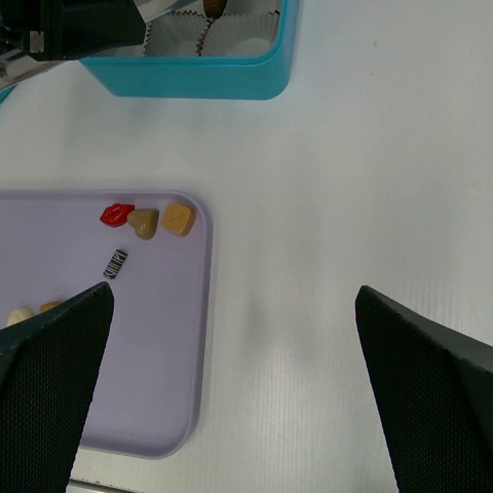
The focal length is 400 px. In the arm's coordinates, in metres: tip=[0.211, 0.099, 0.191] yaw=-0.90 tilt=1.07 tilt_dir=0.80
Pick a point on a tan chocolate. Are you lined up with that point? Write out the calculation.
Tan chocolate: pixel (143, 220)
Going straight down, the gripper lands at: (289, 307)
Error right in the picture ≈ -0.123 m
Error up in the picture ≈ 0.076 m
Picture right, in the arm's axes = (cos(yaw), sin(yaw)) = (cos(-0.90), sin(-0.90)) = (0.622, -0.783)
Picture up, in the arm's axes = (-sin(yaw), cos(yaw)) = (0.783, 0.622)
Move = error right × picture right + error up × picture up = -0.123 × (0.622, -0.783) + 0.076 × (0.783, 0.622) = (-0.017, 0.144) m
Target = tip + move = (0.211, 0.099) + (-0.017, 0.144) = (0.194, 0.243) m
Distance to move = √((-0.017)² + 0.144²) = 0.145 m
Lined up (within 0.02 m)? 0.145 ≥ 0.02, so no
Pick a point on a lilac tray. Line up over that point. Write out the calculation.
Lilac tray: pixel (49, 251)
Going straight down, the gripper lands at: (289, 307)
Error right in the picture ≈ -0.222 m
Error up in the picture ≈ 0.053 m
Picture right, in the arm's axes = (cos(yaw), sin(yaw)) = (cos(-0.90), sin(-0.90)) = (0.622, -0.783)
Picture up, in the arm's axes = (-sin(yaw), cos(yaw)) = (0.783, 0.622)
Move = error right × picture right + error up × picture up = -0.222 × (0.622, -0.783) + 0.053 × (0.783, 0.622) = (-0.097, 0.207) m
Target = tip + move = (0.211, 0.099) + (-0.097, 0.207) = (0.114, 0.306) m
Distance to move = √((-0.097)² + 0.207²) = 0.229 m
Lined up to begin with (within 0.02 m)? 0.229 ≥ 0.02, so no
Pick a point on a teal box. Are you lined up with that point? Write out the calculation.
Teal box: pixel (207, 77)
Going straight down, the gripper lands at: (289, 307)
Error right in the picture ≈ -0.058 m
Error up in the picture ≈ 0.188 m
Picture right, in the arm's axes = (cos(yaw), sin(yaw)) = (cos(-0.90), sin(-0.90)) = (0.622, -0.783)
Picture up, in the arm's axes = (-sin(yaw), cos(yaw)) = (0.783, 0.622)
Move = error right × picture right + error up × picture up = -0.058 × (0.622, -0.783) + 0.188 × (0.783, 0.622) = (0.111, 0.162) m
Target = tip + move = (0.211, 0.099) + (0.111, 0.162) = (0.322, 0.261) m
Distance to move = √(0.111² + 0.162²) = 0.196 m
Lined up (within 0.02 m)? 0.196 ≥ 0.02, so no
